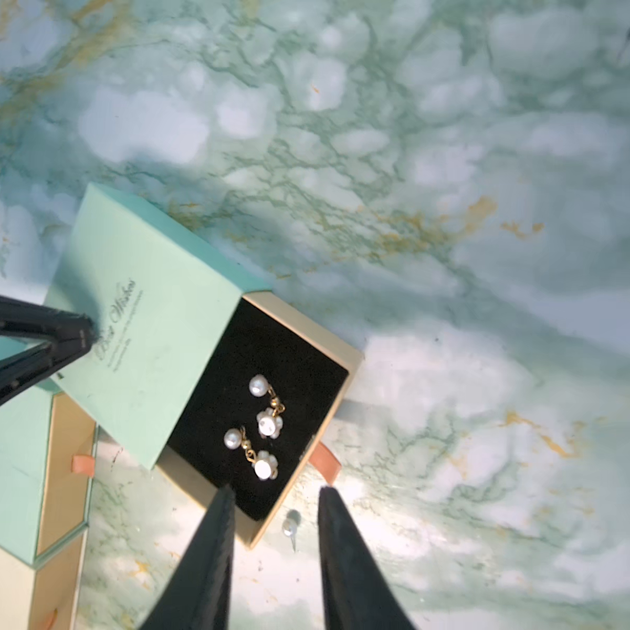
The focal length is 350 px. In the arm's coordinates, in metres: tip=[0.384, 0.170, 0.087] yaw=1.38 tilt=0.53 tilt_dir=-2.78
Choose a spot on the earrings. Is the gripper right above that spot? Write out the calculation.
Earrings: at (270, 424)
Where the gripper would land: (303, 442)
Offset right in the image: about -0.014 m
Offset up in the image: about 0.004 m
Image right, in the arm's axes = (cos(yaw), sin(yaw)) = (cos(1.38), sin(1.38)) = (0.190, 0.982)
Image up, in the arm's axes = (-sin(yaw), cos(yaw)) = (-0.982, 0.190)
Move = offset right * image right + offset up * image up = -0.014 * (0.190, 0.982) + 0.004 * (-0.982, 0.190) = (-0.007, -0.013) m
New position = tip + move = (0.384, 0.170) + (-0.007, -0.013) = (0.377, 0.157) m
Distance to move = sqrt((-0.007)^2 + (-0.013)^2) = 0.015 m
Lined up (within 0.02 m)? 0.015 < 0.02, so yes
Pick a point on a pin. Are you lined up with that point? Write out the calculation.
Pin: at (289, 526)
Where the gripper would land: (303, 442)
Offset right in the image: about -0.012 m
Offset up in the image: about -0.050 m
Image right, in the arm's axes = (cos(yaw), sin(yaw)) = (cos(1.38), sin(1.38)) = (0.190, 0.982)
Image up, in the arm's axes = (-sin(yaw), cos(yaw)) = (-0.982, 0.190)
Move = offset right * image right + offset up * image up = -0.012 * (0.190, 0.982) + (-0.050) * (-0.982, 0.190) = (0.047, -0.021) m
New position = tip + move = (0.384, 0.170) + (0.047, -0.021) = (0.431, 0.149) m
Distance to move = sqrt(0.047^2 + (-0.021)^2) = 0.051 m
Lined up (within 0.02 m)? 0.051 >= 0.02, so no
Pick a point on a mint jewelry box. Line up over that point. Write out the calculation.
Mint jewelry box: at (146, 327)
Where the gripper would land: (303, 442)
Offset right in the image: about -0.069 m
Offset up in the image: about 0.042 m
Image right, in the arm's axes = (cos(yaw), sin(yaw)) = (cos(1.38), sin(1.38)) = (0.190, 0.982)
Image up, in the arm's axes = (-sin(yaw), cos(yaw)) = (-0.982, 0.190)
Move = offset right * image right + offset up * image up = -0.069 * (0.190, 0.982) + 0.042 * (-0.982, 0.190) = (-0.054, -0.060) m
New position = tip + move = (0.384, 0.170) + (-0.054, -0.060) = (0.330, 0.110) m
Distance to move = sqrt((-0.054)^2 + (-0.060)^2) = 0.081 m
Already lined up (within 0.02 m)? 0.081 >= 0.02, so no
